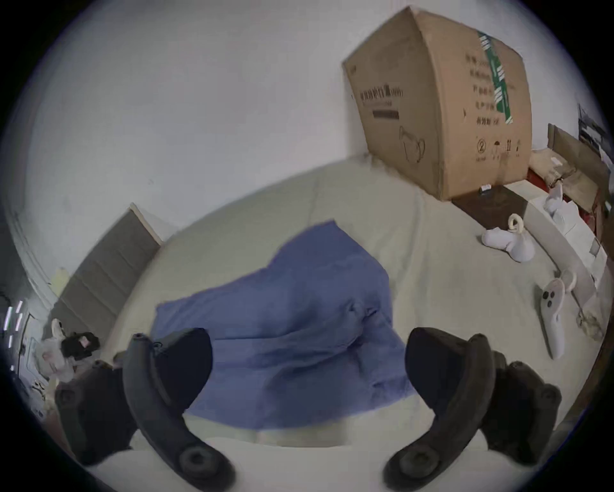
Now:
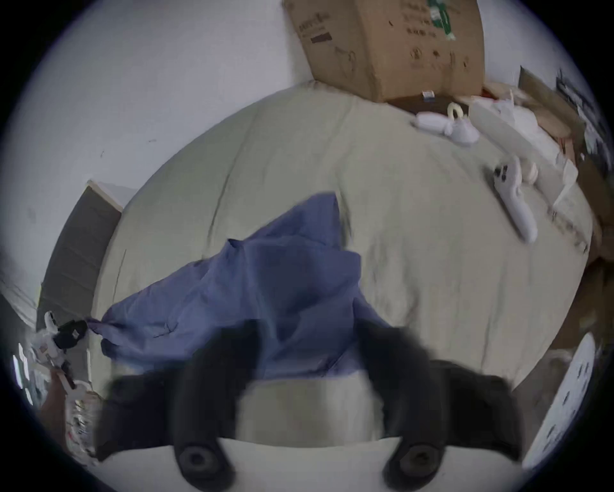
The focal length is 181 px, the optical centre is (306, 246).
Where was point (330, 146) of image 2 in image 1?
[406, 265]
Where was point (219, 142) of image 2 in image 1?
[277, 215]
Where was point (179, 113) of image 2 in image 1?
[234, 166]
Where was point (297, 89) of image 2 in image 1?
[353, 162]
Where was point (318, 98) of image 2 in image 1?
[381, 183]
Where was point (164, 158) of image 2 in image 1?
[213, 207]
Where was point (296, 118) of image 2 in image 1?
[364, 211]
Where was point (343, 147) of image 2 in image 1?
[419, 268]
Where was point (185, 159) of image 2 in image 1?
[238, 220]
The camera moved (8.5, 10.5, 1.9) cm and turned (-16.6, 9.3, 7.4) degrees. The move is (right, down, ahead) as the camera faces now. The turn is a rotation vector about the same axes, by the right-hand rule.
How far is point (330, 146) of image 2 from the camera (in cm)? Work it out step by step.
In image 1: (406, 265)
Lens distortion: too large to triangulate
Depth ~ 29.7 cm
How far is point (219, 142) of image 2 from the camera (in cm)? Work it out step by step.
In image 1: (277, 215)
Lens distortion: too large to triangulate
Depth ~ 51.6 cm
